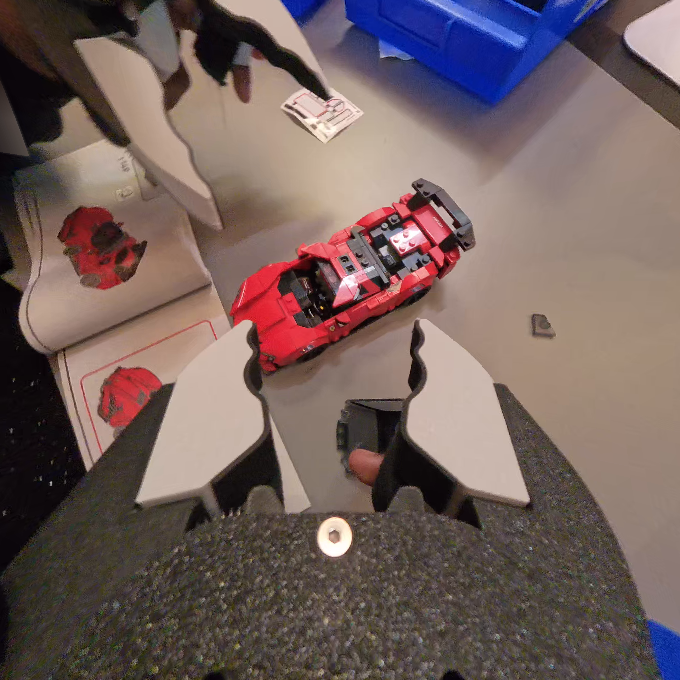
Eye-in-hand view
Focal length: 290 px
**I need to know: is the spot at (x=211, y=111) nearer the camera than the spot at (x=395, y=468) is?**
nope

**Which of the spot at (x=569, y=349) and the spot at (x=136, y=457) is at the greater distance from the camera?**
the spot at (x=569, y=349)

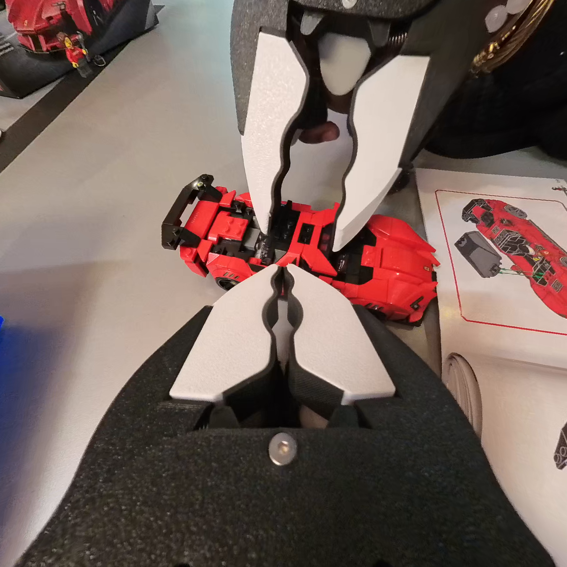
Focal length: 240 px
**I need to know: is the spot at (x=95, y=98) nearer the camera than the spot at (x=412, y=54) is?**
nope

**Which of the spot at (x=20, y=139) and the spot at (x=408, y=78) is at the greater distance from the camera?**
the spot at (x=20, y=139)

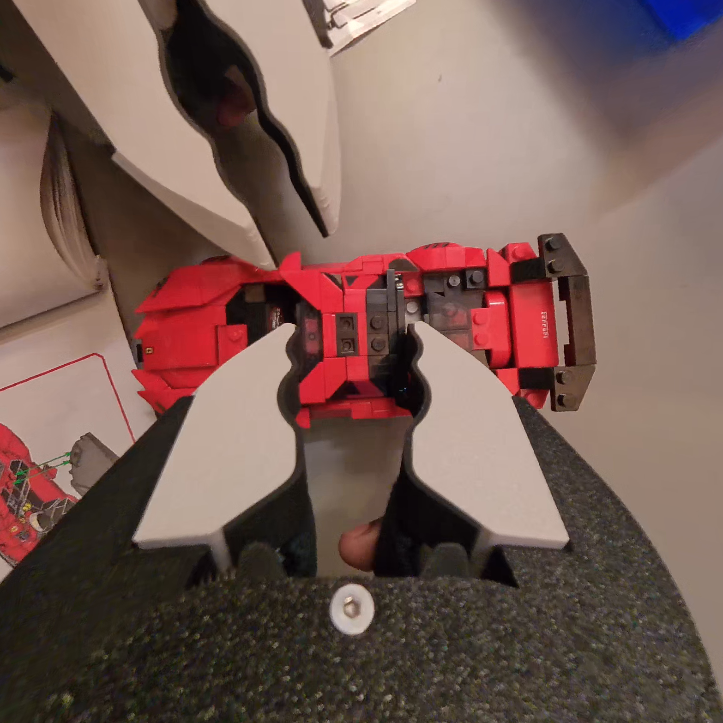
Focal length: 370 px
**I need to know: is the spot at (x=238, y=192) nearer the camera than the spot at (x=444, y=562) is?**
nope

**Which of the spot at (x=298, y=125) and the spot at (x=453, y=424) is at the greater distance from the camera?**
the spot at (x=298, y=125)

